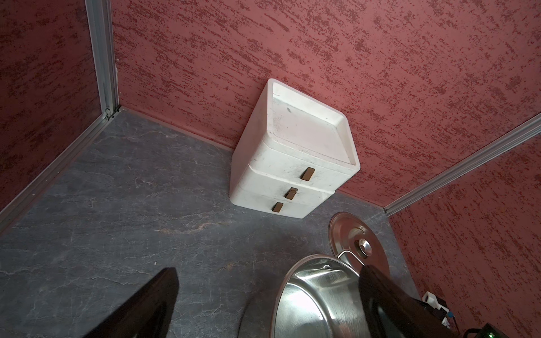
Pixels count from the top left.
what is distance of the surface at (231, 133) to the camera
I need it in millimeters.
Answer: 656 millimeters
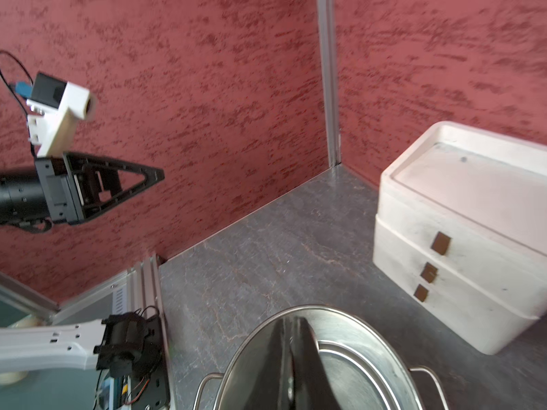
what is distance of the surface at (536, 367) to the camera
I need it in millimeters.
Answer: 369 millimeters
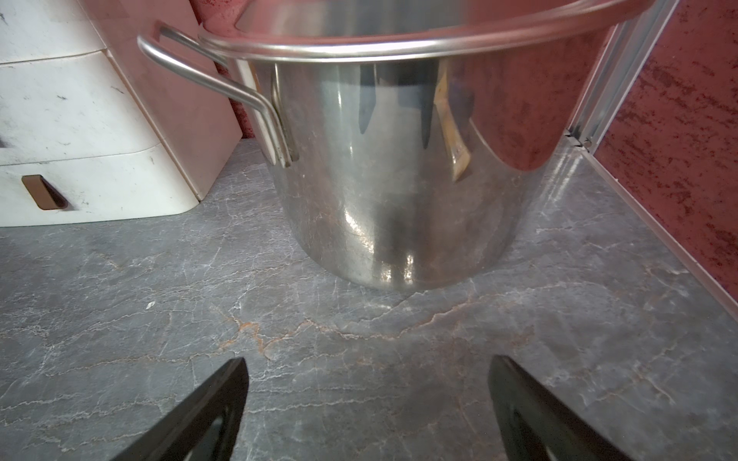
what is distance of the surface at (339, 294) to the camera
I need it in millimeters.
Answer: 218 millimeters
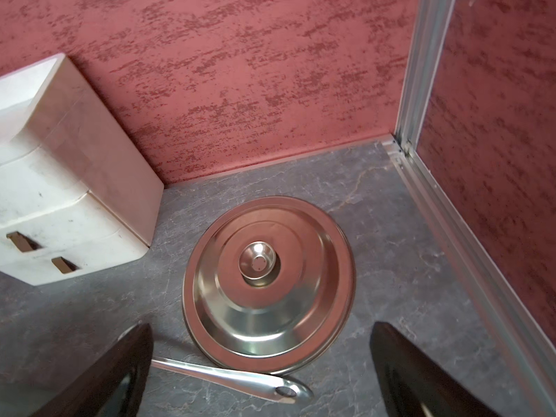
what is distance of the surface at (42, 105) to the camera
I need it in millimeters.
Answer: 270 millimeters
